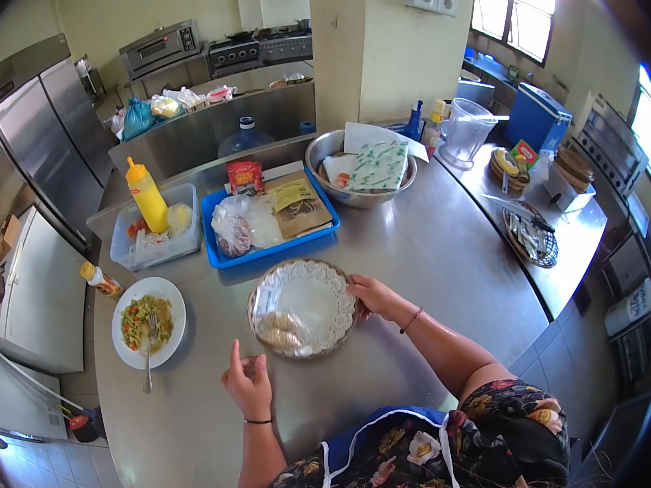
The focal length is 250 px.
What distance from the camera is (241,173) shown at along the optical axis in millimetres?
628

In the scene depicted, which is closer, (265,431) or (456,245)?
(265,431)

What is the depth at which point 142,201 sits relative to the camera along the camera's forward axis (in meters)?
0.515

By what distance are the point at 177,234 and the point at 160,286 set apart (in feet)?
0.492

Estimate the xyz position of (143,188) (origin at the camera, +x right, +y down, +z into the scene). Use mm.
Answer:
(-452, -146, 497)

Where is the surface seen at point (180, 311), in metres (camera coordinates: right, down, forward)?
(-0.313, 0.148, 0.468)

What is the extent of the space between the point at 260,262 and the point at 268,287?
0.308 ft

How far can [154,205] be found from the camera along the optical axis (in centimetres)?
54.5

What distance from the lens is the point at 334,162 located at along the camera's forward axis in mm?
698

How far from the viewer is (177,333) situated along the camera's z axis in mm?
440

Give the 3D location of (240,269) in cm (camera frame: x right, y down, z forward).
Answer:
(-20.2, 6.0, 57.2)

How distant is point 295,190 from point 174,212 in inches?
13.05

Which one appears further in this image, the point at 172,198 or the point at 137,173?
the point at 172,198

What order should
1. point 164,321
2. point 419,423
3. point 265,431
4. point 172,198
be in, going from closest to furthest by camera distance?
1. point 419,423
2. point 265,431
3. point 164,321
4. point 172,198

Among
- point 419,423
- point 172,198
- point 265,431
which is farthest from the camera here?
point 172,198

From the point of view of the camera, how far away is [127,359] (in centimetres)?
38.2

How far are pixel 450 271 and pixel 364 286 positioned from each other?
268 mm

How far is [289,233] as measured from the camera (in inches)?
23.37

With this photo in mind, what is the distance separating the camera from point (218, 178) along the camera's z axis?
72.2 centimetres

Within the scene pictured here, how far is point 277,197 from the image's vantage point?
0.642m

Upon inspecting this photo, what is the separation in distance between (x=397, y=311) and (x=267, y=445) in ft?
1.077

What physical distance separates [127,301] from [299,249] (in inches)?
18.31
